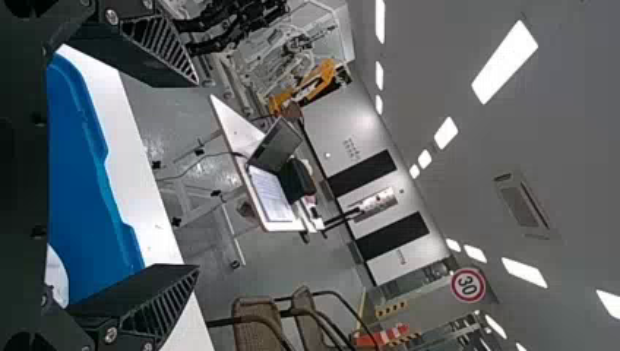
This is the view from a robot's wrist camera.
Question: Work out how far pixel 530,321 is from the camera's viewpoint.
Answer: Approx. 217.8 in.

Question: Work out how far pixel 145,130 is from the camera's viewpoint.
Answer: Approx. 83.0 in.

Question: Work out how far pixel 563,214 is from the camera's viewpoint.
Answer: Approx. 124.6 in.

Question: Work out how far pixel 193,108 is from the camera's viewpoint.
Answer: Approx. 119.2 in.

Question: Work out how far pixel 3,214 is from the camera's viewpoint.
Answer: Approx. 2.8 in.

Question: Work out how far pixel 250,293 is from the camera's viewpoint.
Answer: Approx. 93.3 in.

